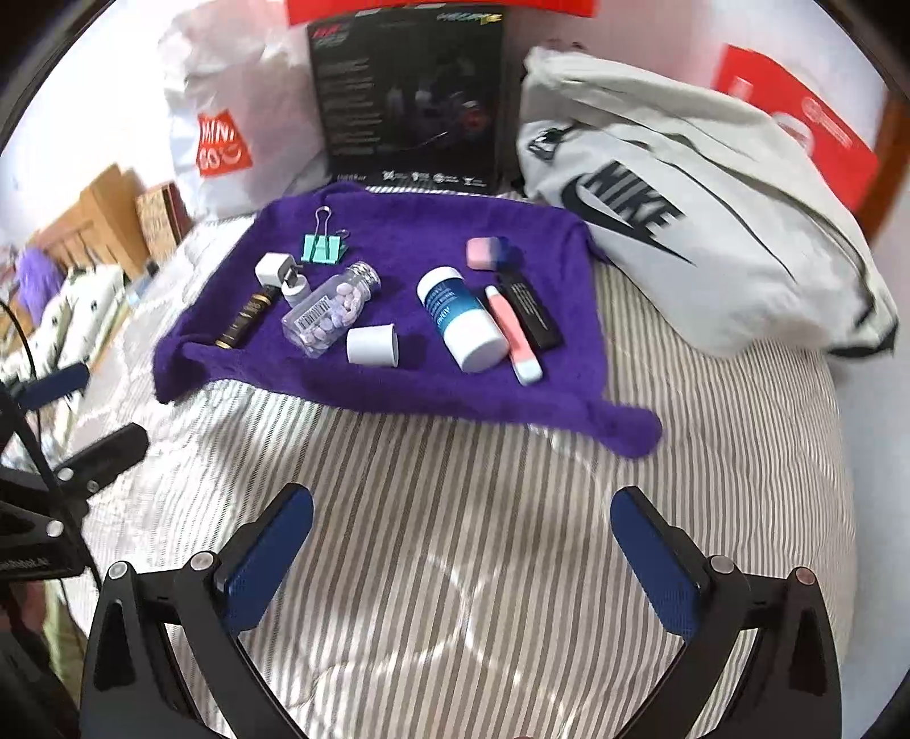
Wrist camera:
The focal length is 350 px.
Question: Need the farther of the striped bed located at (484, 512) and the black stick located at (532, 310) from the camera. Reply in plain English.
Answer: The black stick.

Question: open gripper how much for the blue-and-white tube? Reply in plain English.
Answer: Around 34 mm, I'd say.

Question: What depth would a depth sensor at the camera report for the pink-and-blue eraser? Reply in plain English.
Answer: It's about 282 mm away.

Question: Is the purple towel or is the pink-and-white stick located at (512, 333) the farther one from the camera? Reply in plain English.
Answer: I think the purple towel.

